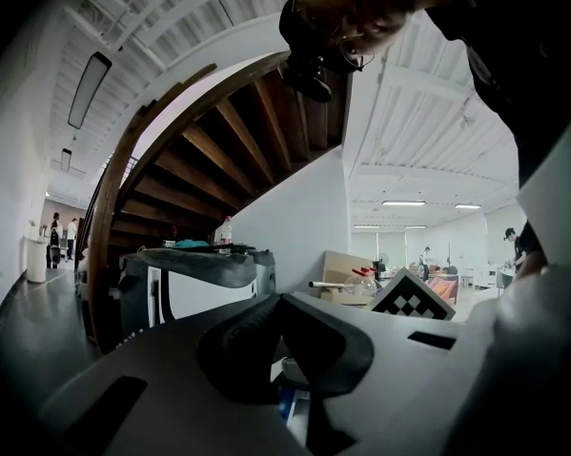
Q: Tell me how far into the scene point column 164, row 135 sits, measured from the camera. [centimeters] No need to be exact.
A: 64 cm
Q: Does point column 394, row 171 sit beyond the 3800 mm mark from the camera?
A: no
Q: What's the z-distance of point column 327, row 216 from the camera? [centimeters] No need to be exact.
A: 167 cm
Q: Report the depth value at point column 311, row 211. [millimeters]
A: 1700 mm
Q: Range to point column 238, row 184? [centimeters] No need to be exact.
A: 141 cm
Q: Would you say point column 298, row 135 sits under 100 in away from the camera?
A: yes
